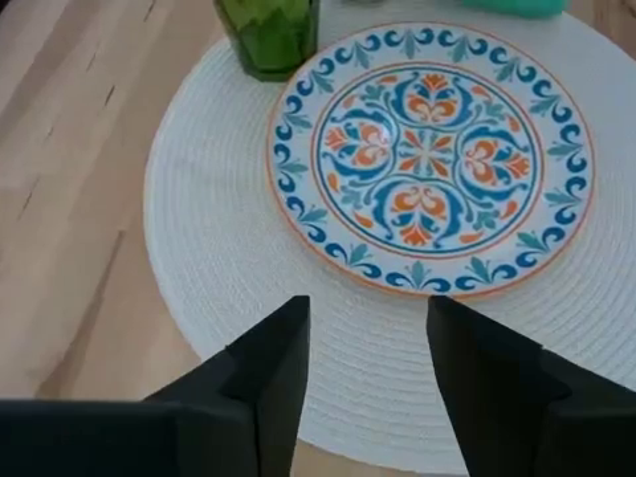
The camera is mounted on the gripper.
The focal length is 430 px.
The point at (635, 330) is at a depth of 237 millimeters.
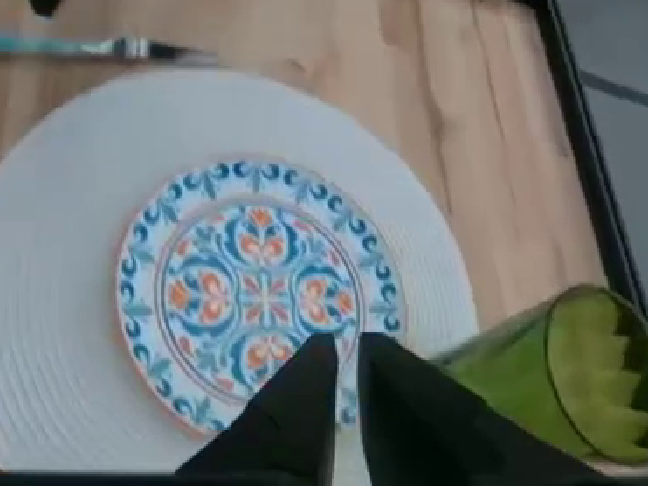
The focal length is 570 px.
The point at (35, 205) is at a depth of 342 millimeters.
